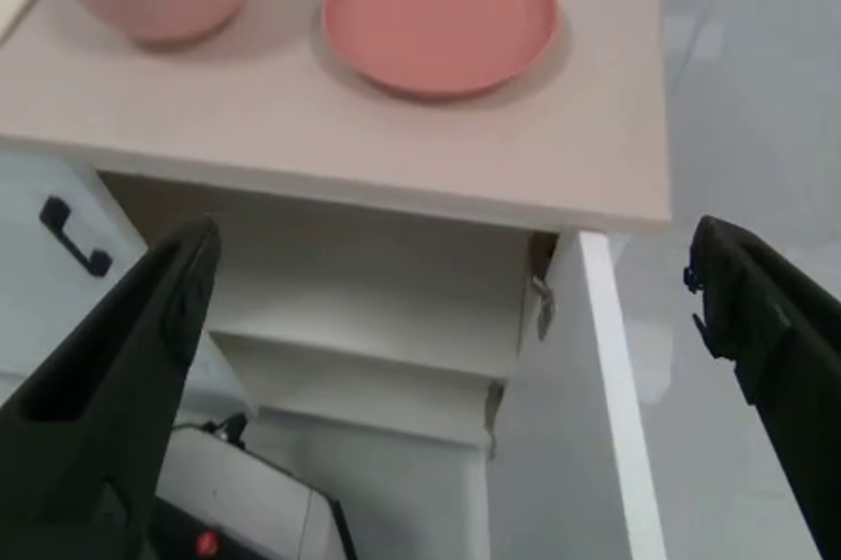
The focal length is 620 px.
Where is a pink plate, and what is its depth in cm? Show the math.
Location: (441, 6)
Endpoints: (323, 18), (559, 18)
Size in the image = 559 - 323 = 236 px
Physical size ~ 16.3 cm
Depth = focal length * physical size / size in the image = 620 * 16.3 / 236 = 42.8 cm
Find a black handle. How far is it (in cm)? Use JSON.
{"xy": [56, 211], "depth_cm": 49.1}
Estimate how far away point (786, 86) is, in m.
0.908
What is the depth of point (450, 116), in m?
0.400
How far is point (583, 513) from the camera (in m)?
0.366
